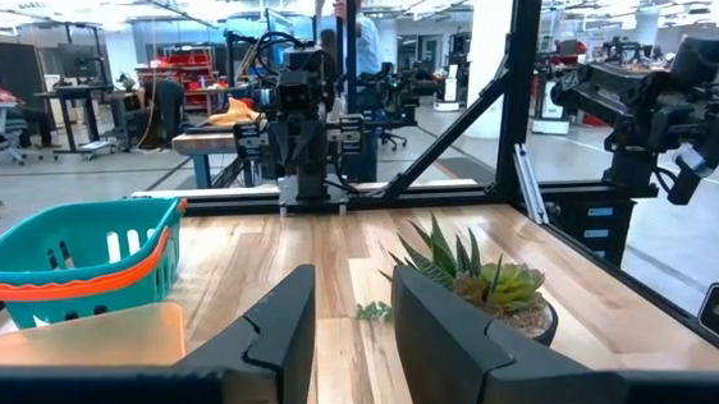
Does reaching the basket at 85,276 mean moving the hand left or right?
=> left
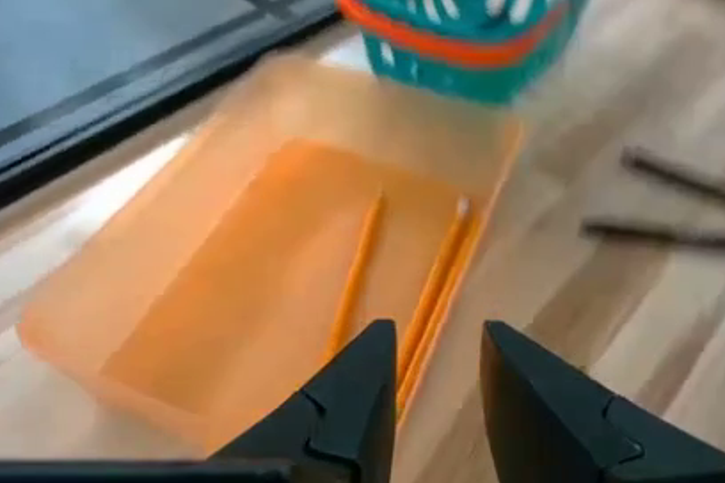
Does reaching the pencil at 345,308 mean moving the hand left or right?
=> left
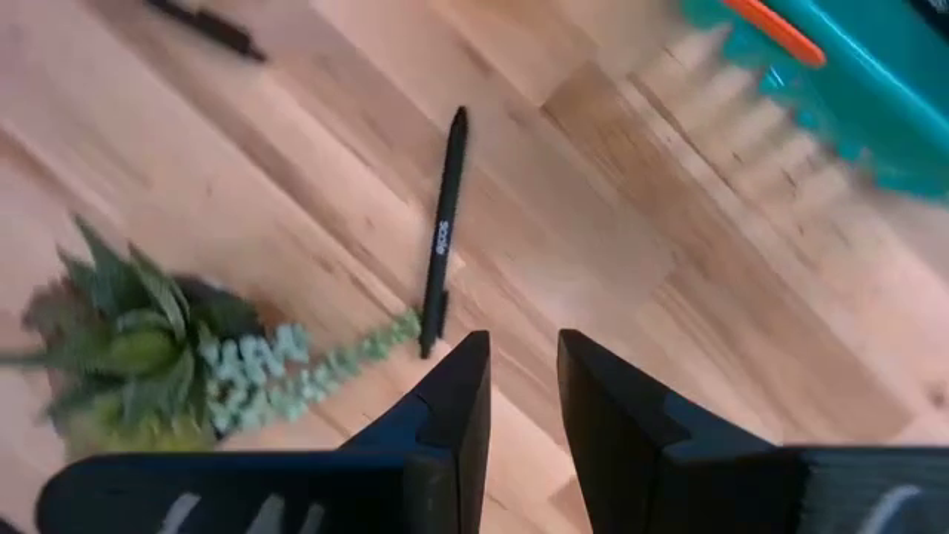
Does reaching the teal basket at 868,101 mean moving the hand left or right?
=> right
